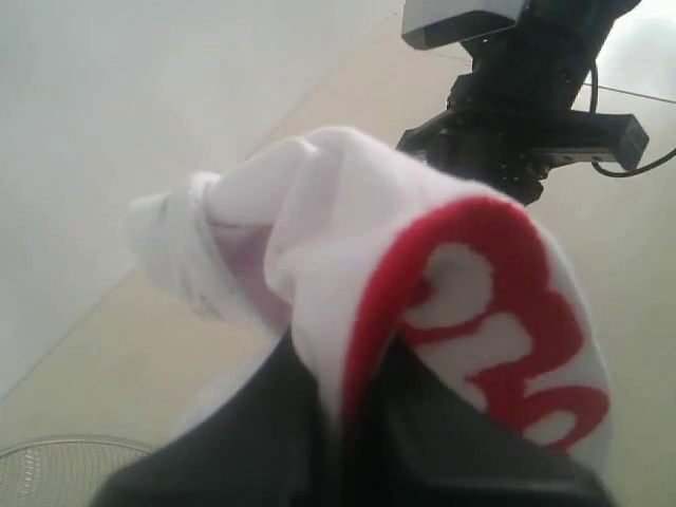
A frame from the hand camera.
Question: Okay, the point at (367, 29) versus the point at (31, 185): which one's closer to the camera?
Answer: point at (31, 185)

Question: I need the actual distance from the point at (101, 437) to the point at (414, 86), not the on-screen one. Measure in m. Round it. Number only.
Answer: 0.69

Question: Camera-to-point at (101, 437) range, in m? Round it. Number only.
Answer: 0.51

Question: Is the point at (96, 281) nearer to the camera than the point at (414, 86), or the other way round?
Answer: point at (96, 281)

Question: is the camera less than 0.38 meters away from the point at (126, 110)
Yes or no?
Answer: no

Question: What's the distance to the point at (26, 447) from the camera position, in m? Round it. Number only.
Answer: 0.51

